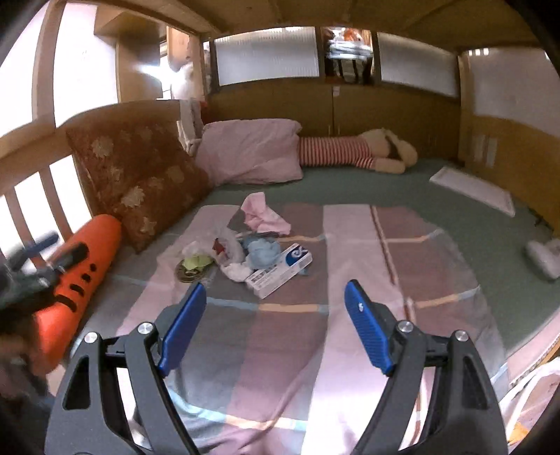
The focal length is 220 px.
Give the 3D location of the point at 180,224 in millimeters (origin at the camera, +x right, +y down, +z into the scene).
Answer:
(-307, -11, 634)

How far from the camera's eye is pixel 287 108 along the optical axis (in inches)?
49.26

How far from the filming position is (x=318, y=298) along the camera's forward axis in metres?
0.366

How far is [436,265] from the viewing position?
15.05 inches

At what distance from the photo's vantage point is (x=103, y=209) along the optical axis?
1.675 ft

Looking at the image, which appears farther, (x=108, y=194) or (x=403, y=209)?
(x=403, y=209)

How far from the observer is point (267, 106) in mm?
1257

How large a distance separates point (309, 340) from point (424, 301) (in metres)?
0.227

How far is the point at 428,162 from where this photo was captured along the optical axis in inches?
44.18

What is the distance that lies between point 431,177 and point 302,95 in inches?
36.35

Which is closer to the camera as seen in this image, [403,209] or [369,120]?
[403,209]

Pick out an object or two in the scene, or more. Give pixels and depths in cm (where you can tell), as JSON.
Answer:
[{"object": "pink pillow", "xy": [252, 154], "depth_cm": 90.9}, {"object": "striped plush toy", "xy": [353, 151], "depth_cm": 100.9}, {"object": "white board", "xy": [472, 191]}, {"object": "white-and-blue box", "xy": [280, 270], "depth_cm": 40.1}, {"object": "brown floral cushion", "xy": [137, 175], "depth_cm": 54.7}, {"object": "orange bolster", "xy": [80, 277]}]

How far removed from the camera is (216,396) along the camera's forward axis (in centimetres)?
21.5

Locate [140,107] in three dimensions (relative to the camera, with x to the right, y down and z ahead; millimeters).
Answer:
(-552, -486, 638)

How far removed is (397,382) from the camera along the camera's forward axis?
0.045 metres

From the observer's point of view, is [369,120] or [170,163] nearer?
[170,163]

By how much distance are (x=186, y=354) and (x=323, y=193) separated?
661mm

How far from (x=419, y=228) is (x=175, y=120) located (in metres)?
1.169
